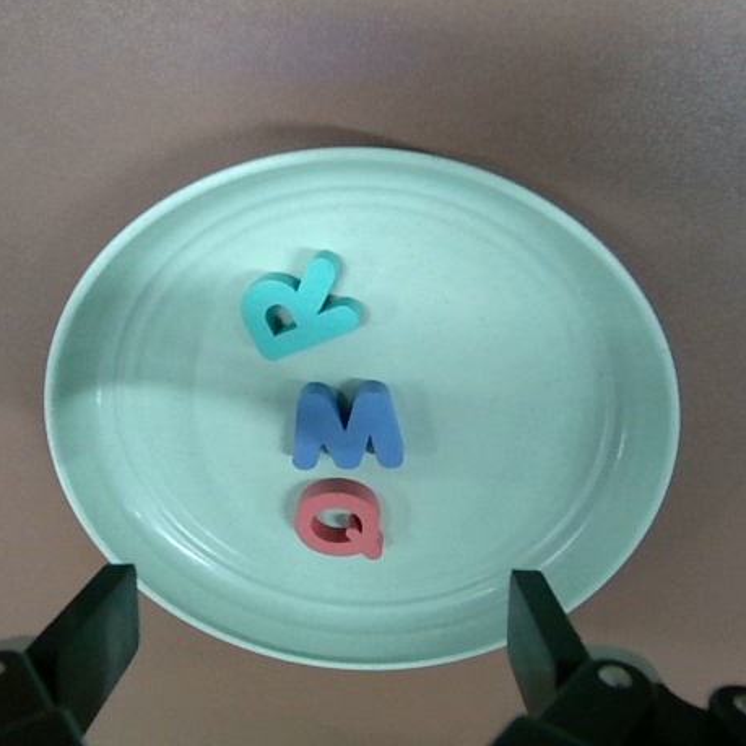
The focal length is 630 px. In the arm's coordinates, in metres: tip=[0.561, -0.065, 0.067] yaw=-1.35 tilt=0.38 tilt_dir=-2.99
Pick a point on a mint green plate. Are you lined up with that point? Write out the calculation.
Mint green plate: pixel (516, 346)
Where the gripper would land: (339, 462)
Offset right in the picture ≈ 0.059 m
Offset up in the picture ≈ 0.041 m
Picture right, in the arm's axes = (cos(yaw), sin(yaw)) = (cos(-1.35), sin(-1.35)) = (0.219, -0.976)
Picture up, in the arm's axes = (-sin(yaw), cos(yaw)) = (0.976, 0.219)
Move = offset right × picture right + offset up × picture up = 0.059 × (0.219, -0.976) + 0.041 × (0.976, 0.219) = (0.053, -0.049) m
New position = tip + move = (0.561, -0.065) + (0.053, -0.049) = (0.614, -0.114) m
Length of the move = √(0.053² + (-0.049)²) = 0.072 m
Lined up (within 0.02 m)? 0.072 ≥ 0.02, so no
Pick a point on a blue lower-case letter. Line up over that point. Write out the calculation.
Blue lower-case letter: pixel (371, 428)
Where the gripper would land: (339, 462)
Offset right in the picture ≈ 0.011 m
Offset up in the picture ≈ 0.014 m
Picture right, in the arm's axes = (cos(yaw), sin(yaw)) = (cos(-1.35), sin(-1.35)) = (0.219, -0.976)
Picture up, in the arm's axes = (-sin(yaw), cos(yaw)) = (0.976, 0.219)
Move = offset right × picture right + offset up × picture up = 0.011 × (0.219, -0.976) + 0.014 × (0.976, 0.219) = (0.016, -0.008) m
New position = tip + move = (0.561, -0.065) + (0.016, -0.008) = (0.577, -0.073) m
Length of the move = √(0.016² + (-0.008)²) = 0.018 m
Lined up before the move (within 0.02 m)? 0.018 < 0.02, so yes
